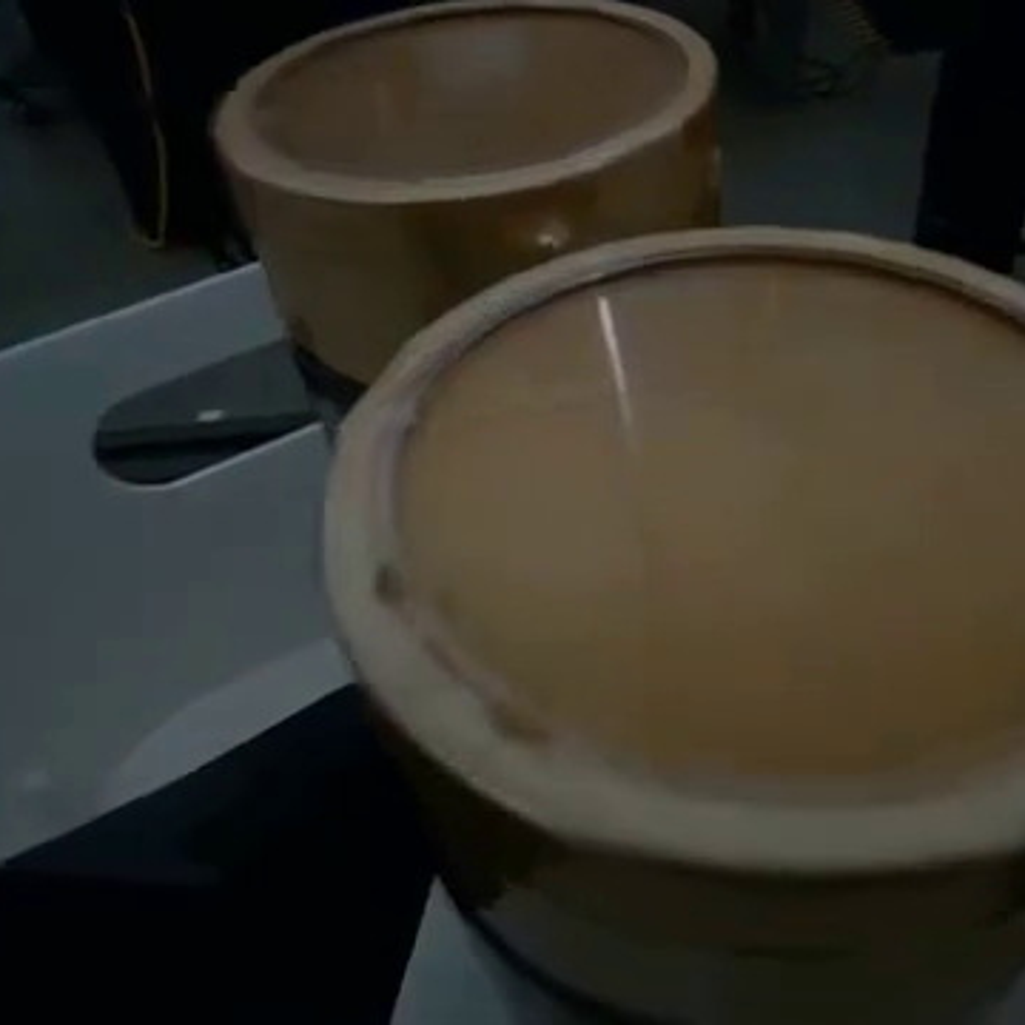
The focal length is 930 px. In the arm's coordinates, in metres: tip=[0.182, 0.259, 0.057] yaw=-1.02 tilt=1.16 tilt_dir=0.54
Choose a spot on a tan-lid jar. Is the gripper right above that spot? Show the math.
Tan-lid jar: at (787, 573)
Where the gripper would land: (735, 681)
Error right in the picture ≈ 0.002 m
Error up in the picture ≈ -0.013 m, ignoring height (the point only appears above the landing spot because of the viewpoint)
Picture right, in the arm's axes = (cos(yaw), sin(yaw)) = (cos(-1.02), sin(-1.02)) = (0.523, -0.852)
Picture up, in the arm's axes = (-sin(yaw), cos(yaw)) = (0.852, 0.523)
Move = error right * picture right + error up * picture up = 0.002 * (0.523, -0.852) + (-0.013) * (0.852, 0.523) = (-0.010, -0.009) m
New position = tip + move = (0.182, 0.259) + (-0.010, -0.009) = (0.172, 0.250) m
Distance to move = sqrt((-0.010)^2 + (-0.009)^2) = 0.013 m
Lined up (within 0.02 m)? 0.013 < 0.02, so yes
